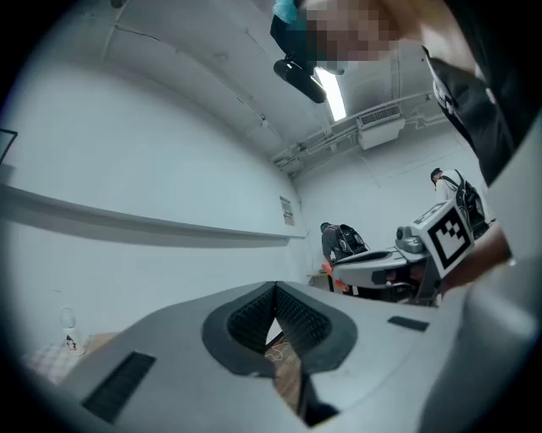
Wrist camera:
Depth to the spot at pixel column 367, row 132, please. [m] 1.767
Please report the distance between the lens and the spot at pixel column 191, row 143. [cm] 105.9
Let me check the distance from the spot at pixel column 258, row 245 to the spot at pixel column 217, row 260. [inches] 24.7
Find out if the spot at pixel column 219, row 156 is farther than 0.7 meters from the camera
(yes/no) yes
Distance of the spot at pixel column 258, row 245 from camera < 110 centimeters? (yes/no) no
